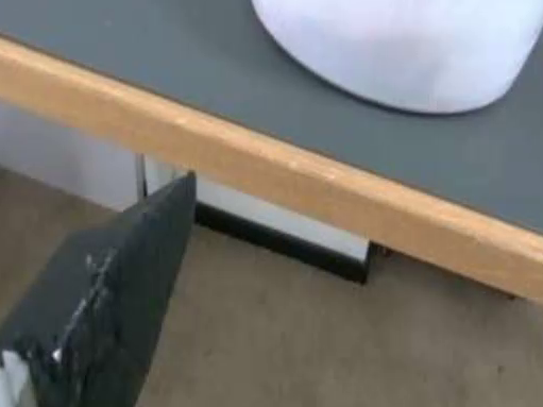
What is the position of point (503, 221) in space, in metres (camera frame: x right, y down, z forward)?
(0.119, 0.007, 0.253)

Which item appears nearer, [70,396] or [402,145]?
[70,396]

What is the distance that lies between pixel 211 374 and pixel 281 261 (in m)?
0.27

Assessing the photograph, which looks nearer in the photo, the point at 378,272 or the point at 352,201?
the point at 352,201

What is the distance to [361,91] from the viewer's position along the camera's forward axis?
28.4 cm

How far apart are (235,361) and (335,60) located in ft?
2.79

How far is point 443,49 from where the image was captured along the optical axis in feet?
0.85

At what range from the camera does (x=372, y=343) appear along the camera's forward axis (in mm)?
1113

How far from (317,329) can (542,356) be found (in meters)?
0.53

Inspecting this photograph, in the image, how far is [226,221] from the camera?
1252mm

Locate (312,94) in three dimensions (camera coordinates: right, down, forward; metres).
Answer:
(0.024, -0.046, 0.292)

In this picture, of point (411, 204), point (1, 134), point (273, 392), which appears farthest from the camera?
point (1, 134)

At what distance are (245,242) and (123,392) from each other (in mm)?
1162

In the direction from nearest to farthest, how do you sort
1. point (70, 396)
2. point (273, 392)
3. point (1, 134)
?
point (70, 396) < point (273, 392) < point (1, 134)

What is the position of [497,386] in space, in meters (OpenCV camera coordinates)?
(0.491, 0.299, 1.064)

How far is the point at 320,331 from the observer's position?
3.688 ft

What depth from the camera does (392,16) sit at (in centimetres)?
25.0

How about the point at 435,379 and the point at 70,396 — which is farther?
the point at 435,379

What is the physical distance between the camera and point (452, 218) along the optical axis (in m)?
0.25

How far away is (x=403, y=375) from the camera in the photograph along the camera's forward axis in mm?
1067

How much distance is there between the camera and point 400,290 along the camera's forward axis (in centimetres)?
121.1

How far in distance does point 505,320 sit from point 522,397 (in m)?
0.17

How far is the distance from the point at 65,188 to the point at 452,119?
115.3 cm
